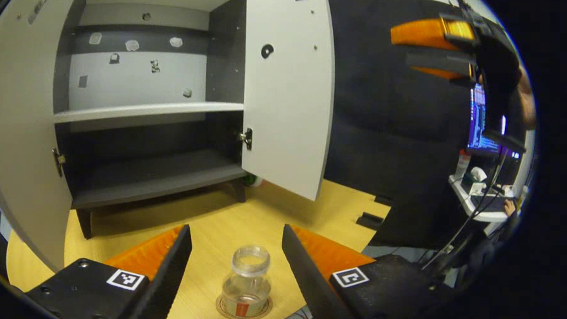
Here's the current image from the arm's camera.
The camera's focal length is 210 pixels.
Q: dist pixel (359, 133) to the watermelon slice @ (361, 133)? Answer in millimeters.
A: Not in this picture
